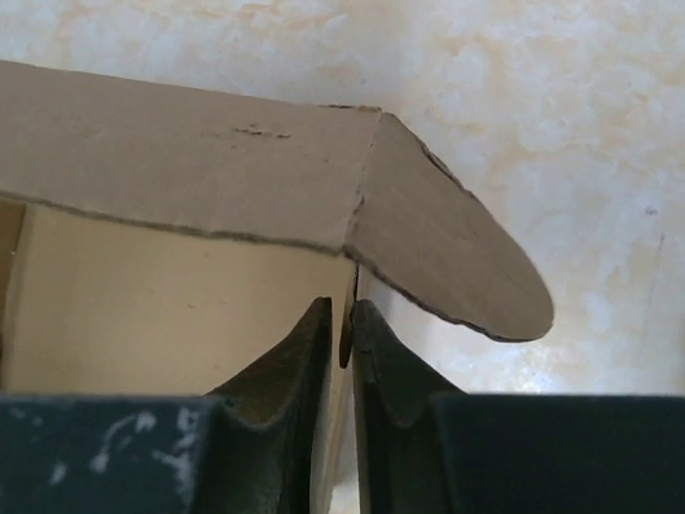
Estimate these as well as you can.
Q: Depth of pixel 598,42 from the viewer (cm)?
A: Maybe 31.7 centimeters.
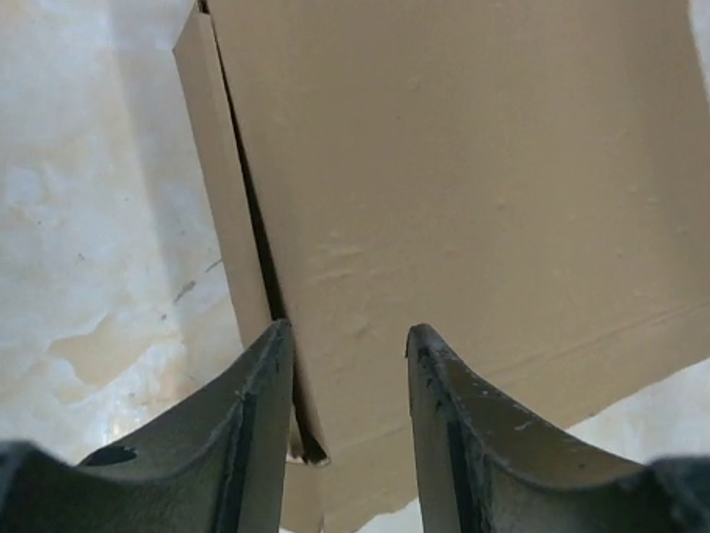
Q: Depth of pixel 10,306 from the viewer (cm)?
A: Maybe 25.7 centimeters.
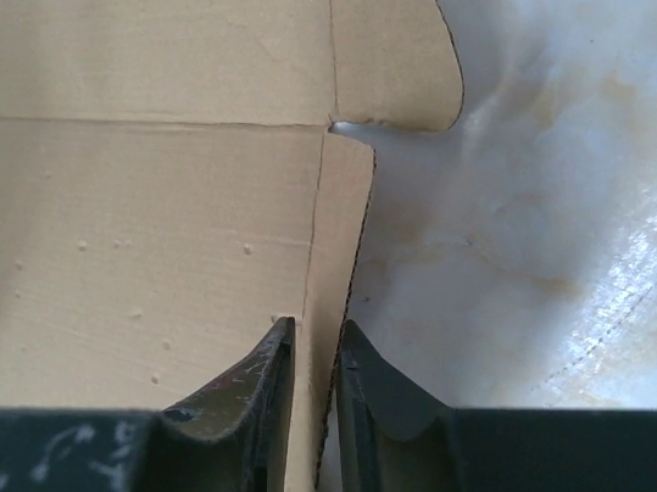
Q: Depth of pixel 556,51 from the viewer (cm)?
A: Maybe 13.0 centimeters.
